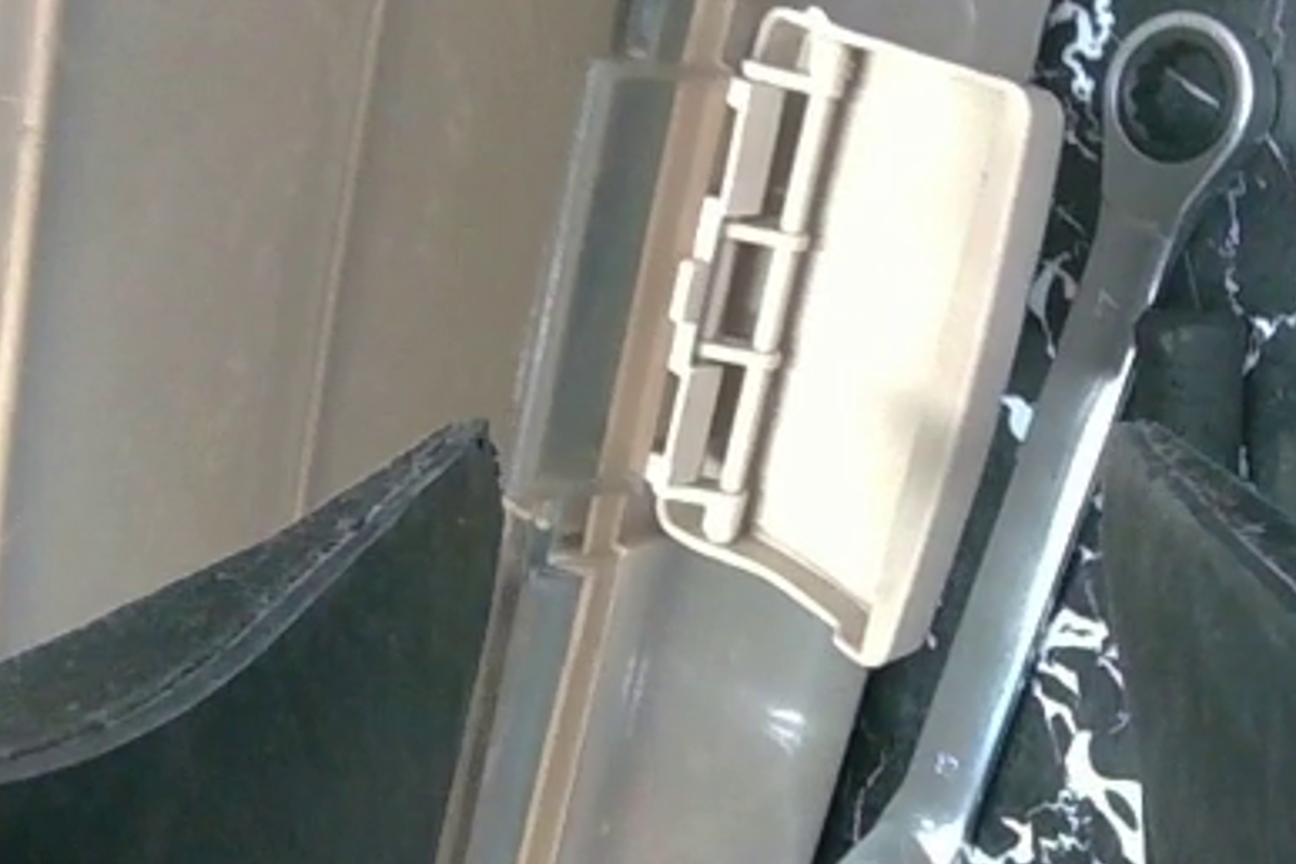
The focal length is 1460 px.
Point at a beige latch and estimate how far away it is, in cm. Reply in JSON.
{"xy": [838, 326], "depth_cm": 22.2}
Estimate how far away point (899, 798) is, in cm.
32.8
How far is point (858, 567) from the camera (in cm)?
22.3
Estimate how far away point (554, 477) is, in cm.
22.4
